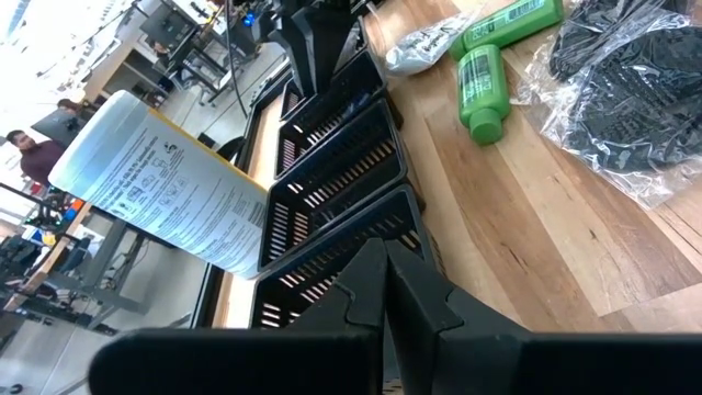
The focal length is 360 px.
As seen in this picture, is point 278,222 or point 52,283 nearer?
point 278,222

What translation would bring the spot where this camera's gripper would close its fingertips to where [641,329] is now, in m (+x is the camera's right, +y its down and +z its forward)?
(0.116, 0.038, 0.044)

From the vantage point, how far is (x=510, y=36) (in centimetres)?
31.1

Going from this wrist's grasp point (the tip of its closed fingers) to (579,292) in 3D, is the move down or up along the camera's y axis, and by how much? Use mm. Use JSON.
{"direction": "down", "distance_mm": 27}

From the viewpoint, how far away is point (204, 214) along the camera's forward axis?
0.349 m

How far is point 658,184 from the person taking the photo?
0.179 m

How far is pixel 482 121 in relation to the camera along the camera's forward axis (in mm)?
264

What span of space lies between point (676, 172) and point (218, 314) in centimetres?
42.7

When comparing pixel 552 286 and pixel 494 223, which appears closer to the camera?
pixel 552 286

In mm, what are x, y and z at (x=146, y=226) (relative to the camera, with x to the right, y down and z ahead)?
(-200, 25, 341)

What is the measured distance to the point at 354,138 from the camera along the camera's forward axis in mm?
353

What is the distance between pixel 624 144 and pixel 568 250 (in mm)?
68

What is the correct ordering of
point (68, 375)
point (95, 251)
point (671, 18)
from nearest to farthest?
1. point (671, 18)
2. point (95, 251)
3. point (68, 375)

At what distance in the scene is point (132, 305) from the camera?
3033 millimetres

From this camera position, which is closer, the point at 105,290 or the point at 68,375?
the point at 105,290

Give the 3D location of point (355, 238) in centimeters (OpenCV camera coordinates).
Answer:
(0.2, 2.8, 26.2)

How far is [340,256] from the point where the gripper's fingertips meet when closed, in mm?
169

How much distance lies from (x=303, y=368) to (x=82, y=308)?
4.214 m

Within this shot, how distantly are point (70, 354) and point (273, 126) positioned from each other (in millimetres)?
4227

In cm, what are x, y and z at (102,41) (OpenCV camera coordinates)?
(-325.0, -206.3, 454.9)

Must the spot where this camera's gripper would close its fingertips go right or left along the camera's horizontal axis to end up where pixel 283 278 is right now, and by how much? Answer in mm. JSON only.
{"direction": "left", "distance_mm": 67}

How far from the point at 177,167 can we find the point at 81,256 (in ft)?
10.788

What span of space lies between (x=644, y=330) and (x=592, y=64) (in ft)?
0.567

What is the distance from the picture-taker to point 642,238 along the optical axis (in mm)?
171

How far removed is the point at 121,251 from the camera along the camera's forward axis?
3417mm

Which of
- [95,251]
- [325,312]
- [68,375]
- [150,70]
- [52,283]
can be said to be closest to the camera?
[325,312]

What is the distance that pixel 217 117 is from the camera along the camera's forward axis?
505.5 centimetres
